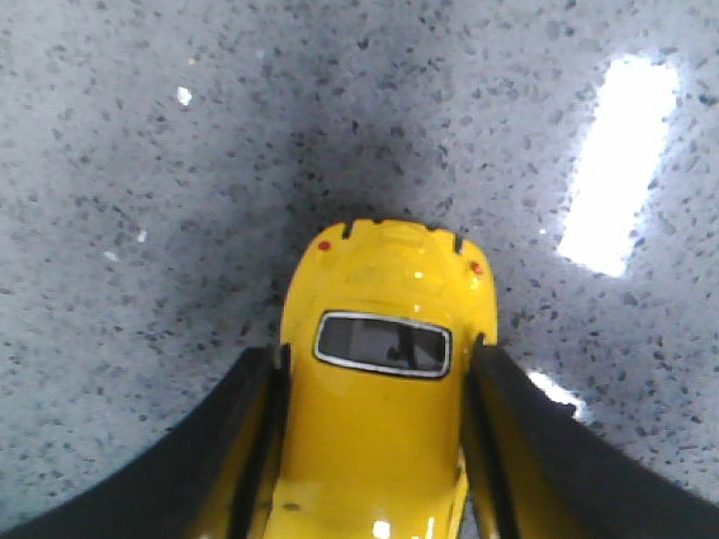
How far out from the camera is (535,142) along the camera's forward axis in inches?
5.47

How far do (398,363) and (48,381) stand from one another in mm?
110

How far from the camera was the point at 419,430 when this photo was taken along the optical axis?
113mm

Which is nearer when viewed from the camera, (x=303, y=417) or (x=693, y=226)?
(x=303, y=417)

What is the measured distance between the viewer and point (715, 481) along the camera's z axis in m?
0.15

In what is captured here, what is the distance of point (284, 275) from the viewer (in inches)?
6.13

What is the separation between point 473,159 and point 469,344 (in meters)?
0.05

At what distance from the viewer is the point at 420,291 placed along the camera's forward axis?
120 millimetres

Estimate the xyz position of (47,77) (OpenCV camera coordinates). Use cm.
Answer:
(-7.8, -4.8, 15.7)

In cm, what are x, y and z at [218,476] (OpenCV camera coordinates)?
(-1.7, 2.5, 7.7)

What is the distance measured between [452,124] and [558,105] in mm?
24

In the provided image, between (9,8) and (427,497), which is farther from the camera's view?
(9,8)

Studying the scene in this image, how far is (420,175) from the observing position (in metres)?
0.14

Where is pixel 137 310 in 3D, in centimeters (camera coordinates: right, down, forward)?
(-5.8, 1.0, 16.5)

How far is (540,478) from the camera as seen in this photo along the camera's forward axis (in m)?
0.08

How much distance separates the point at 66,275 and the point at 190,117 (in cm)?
5.5

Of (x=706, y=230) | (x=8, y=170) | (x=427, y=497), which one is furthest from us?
(x=8, y=170)

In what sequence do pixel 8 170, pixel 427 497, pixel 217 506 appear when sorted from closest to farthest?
pixel 217 506 < pixel 427 497 < pixel 8 170

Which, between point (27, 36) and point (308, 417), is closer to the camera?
point (308, 417)

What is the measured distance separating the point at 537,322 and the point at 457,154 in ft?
0.14

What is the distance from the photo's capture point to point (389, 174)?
5.76 inches

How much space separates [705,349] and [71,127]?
0.16 metres

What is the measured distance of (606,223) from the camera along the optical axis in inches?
5.51
